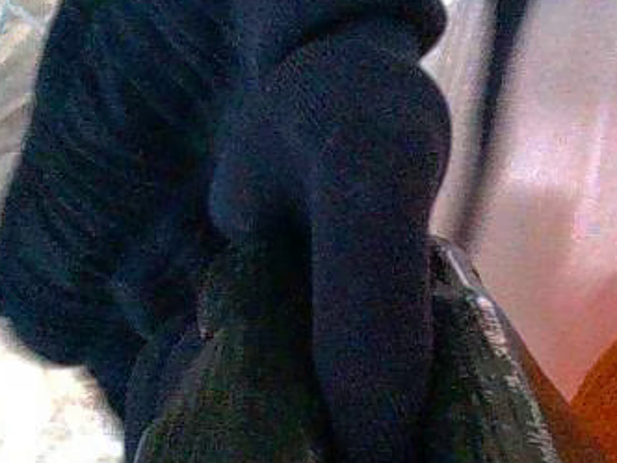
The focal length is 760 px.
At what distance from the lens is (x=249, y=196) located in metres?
0.08

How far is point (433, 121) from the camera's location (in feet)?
0.24

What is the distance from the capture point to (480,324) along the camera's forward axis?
0.07 meters

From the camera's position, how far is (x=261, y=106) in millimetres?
81

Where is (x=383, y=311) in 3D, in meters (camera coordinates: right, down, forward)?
(0.006, 0.007, 0.064)

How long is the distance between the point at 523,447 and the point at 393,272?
17 mm

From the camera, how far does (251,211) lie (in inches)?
3.32

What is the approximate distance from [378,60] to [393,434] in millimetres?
36

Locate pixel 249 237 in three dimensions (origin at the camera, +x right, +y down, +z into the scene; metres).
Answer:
(-0.006, 0.001, 0.082)

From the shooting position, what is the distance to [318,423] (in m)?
0.06

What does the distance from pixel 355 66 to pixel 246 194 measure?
2.0cm

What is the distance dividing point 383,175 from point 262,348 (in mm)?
18

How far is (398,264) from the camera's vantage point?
0.216 feet

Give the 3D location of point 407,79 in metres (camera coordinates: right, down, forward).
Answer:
(0.010, -0.015, 0.073)

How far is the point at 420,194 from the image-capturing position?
0.07 m

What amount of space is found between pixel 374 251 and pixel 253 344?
0.01 meters

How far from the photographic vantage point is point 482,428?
61 millimetres
